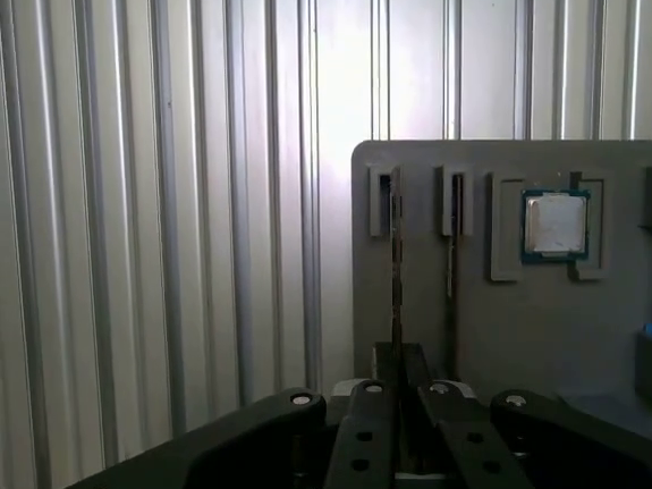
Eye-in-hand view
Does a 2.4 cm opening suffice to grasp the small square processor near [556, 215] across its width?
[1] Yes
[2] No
[2]
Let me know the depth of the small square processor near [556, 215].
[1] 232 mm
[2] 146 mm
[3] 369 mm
[1]
